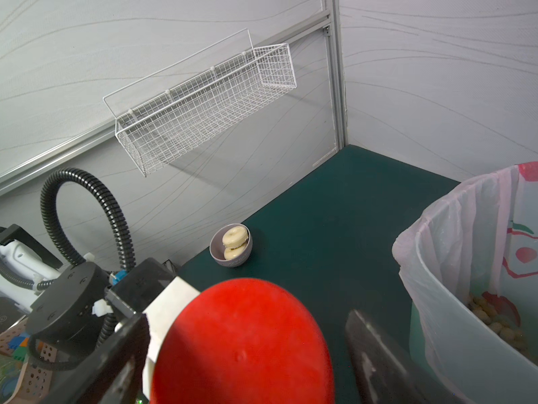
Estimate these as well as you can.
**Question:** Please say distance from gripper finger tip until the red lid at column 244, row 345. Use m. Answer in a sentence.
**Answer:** Measured at the fingertips, my distance to the red lid at column 244, row 345 is 0.012 m.

